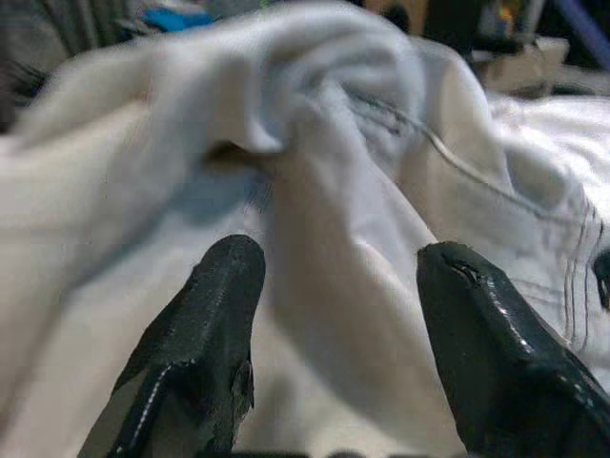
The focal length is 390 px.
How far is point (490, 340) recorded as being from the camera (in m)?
0.065

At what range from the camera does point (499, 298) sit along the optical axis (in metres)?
0.070

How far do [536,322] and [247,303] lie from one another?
0.055 metres

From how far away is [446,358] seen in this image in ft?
0.266

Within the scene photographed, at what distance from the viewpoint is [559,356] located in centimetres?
6.0

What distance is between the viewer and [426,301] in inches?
3.57

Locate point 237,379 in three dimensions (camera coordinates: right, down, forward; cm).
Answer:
(-1.4, 3.0, 7.7)

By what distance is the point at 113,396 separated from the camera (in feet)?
0.190

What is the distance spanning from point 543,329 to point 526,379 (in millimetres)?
11

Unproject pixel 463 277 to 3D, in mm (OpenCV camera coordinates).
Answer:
(30, 9, 75)

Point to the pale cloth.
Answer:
[315, 201]

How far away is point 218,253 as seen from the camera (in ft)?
0.286

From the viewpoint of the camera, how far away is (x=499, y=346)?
6.2 centimetres
